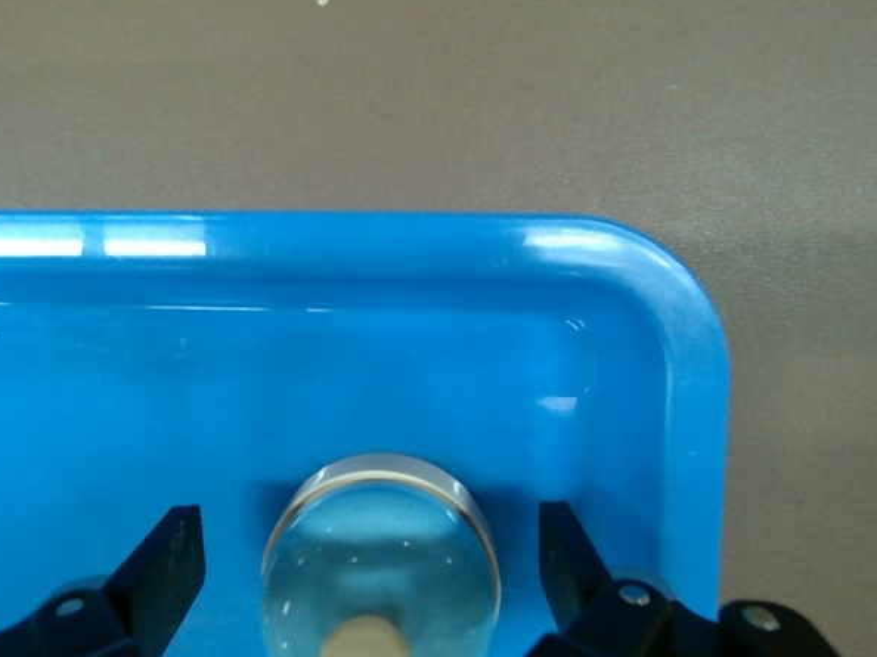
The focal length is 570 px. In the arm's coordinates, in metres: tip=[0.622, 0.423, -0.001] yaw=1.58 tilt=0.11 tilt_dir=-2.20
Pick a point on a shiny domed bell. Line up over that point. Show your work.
Shiny domed bell: at (380, 569)
Going straight down, the gripper lands at: (370, 512)
Error right in the image ≈ 0.007 m
Error up in the image ≈ 0.001 m
Image right, in the arm's axes = (cos(yaw), sin(yaw)) = (cos(1.58), sin(1.58)) = (-0.009, 1.000)
Image up, in the arm's axes = (-sin(yaw), cos(yaw)) = (-1.000, -0.009)
Move = error right × image right + error up × image up = 0.007 × (-0.009, 1.000) + 0.001 × (-1.000, -0.009) = (-0.001, 0.007) m
New position = tip + move = (0.622, 0.423) + (-0.001, 0.007) = (0.621, 0.430) m
Distance to move = √((-0.001)² + 0.007²) = 0.007 m
Lined up already (within 0.02 m)? 0.007 < 0.02, so yes
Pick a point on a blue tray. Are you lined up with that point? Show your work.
Blue tray: at (693, 360)
Going straight down, the gripper lands at: (370, 512)
Error right in the image ≈ 0.076 m
Error up in the image ≈ 0.048 m
Image right, in the arm's axes = (cos(yaw), sin(yaw)) = (cos(1.58), sin(1.58)) = (-0.009, 1.000)
Image up, in the arm's axes = (-sin(yaw), cos(yaw)) = (-1.000, -0.009)
Move = error right × image right + error up × image up = 0.076 × (-0.009, 1.000) + 0.048 × (-1.000, -0.009) = (-0.049, 0.076) m
New position = tip + move = (0.622, 0.423) + (-0.049, 0.076) = (0.573, 0.499) m
Distance to move = √((-0.049)² + 0.076²) = 0.090 m
Lined up (within 0.02 m)? 0.090 ≥ 0.02, so no
